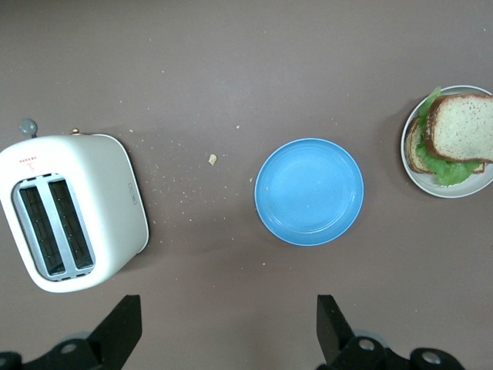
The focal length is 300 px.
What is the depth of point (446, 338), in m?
0.611
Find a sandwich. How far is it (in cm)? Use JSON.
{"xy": [449, 135], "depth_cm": 48.6}
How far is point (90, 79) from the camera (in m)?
0.531
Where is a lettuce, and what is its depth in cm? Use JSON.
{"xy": [451, 173], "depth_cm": 52.3}
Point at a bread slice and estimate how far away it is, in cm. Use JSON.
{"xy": [459, 119], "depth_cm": 48.3}
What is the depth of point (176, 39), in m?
0.521
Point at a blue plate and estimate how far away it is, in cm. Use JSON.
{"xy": [309, 185], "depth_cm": 55.7}
